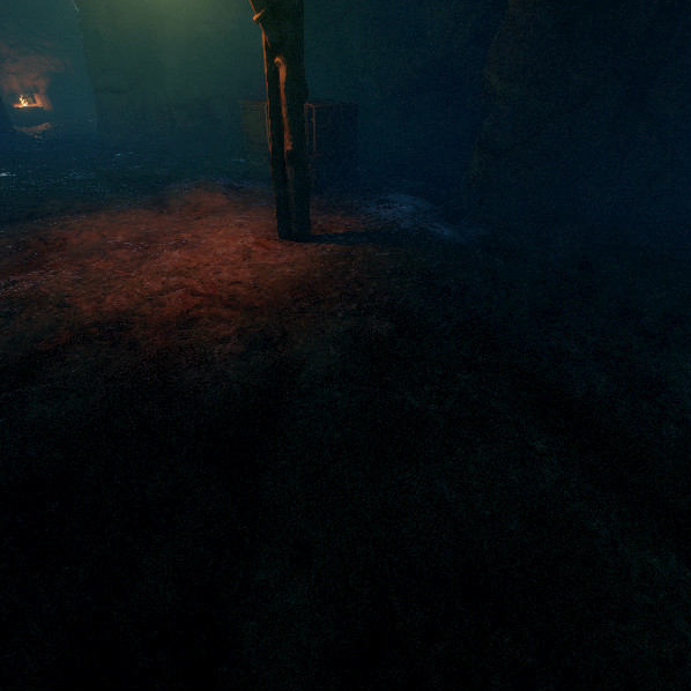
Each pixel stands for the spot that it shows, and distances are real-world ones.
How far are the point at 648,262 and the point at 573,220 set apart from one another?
1.83 metres

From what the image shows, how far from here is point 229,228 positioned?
21.1 feet

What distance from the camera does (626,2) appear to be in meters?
5.68

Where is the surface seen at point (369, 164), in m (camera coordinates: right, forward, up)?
(0.73, 11.25, 5.55)

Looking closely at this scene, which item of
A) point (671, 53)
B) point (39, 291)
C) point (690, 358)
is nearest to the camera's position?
point (690, 358)

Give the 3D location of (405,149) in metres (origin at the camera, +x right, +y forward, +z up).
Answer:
(1.68, 10.37, 5.54)

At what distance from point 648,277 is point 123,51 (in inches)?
554

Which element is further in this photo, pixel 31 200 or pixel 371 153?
pixel 371 153

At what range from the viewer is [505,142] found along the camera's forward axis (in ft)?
21.7

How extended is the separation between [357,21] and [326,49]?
3.91 ft

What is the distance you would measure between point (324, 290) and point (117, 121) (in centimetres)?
1124

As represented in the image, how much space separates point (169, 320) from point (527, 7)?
7.11m

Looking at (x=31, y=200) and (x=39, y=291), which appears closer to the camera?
(x=39, y=291)

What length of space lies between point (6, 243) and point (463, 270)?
6.70 metres

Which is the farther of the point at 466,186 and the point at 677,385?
the point at 466,186

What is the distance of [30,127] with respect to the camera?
16284 millimetres

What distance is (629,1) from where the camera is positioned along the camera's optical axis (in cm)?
583

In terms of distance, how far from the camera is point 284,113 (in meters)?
5.15

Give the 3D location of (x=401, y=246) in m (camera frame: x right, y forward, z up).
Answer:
(0.94, 6.14, 1.66)

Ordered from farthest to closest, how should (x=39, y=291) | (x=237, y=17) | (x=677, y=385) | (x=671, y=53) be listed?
(x=237, y=17)
(x=671, y=53)
(x=39, y=291)
(x=677, y=385)

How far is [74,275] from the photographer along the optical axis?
4893mm

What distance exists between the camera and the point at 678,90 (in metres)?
6.74

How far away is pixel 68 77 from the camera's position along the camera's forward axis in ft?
57.5
